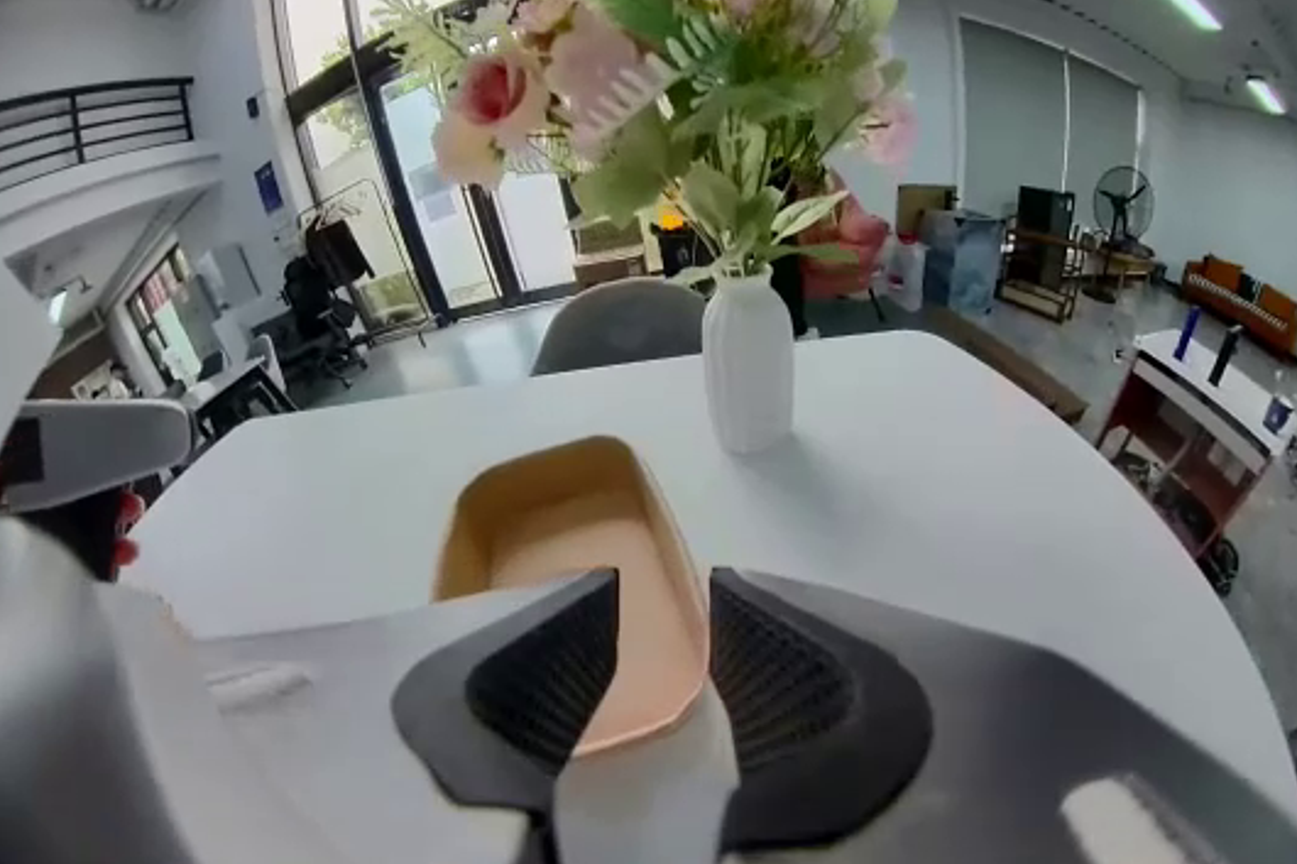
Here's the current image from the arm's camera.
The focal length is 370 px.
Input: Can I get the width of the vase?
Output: 5.7 centimetres.
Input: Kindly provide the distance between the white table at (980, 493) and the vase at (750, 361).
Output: 17.7 centimetres.
